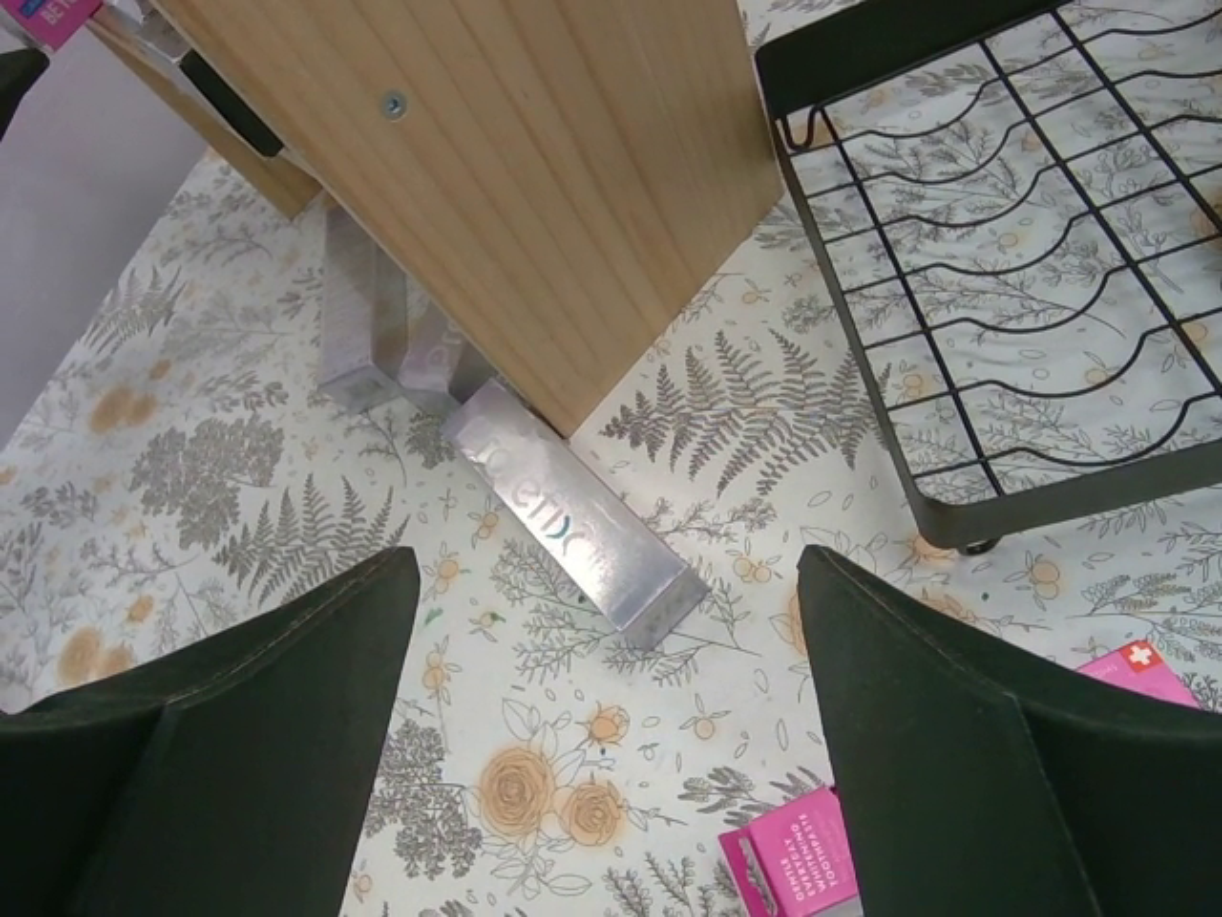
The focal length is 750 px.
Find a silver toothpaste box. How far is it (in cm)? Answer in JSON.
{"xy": [608, 553], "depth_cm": 35.0}
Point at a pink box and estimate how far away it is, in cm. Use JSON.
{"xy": [791, 864], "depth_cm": 27.3}
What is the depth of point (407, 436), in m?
0.484
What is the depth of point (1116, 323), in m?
0.341
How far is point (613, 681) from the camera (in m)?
0.363
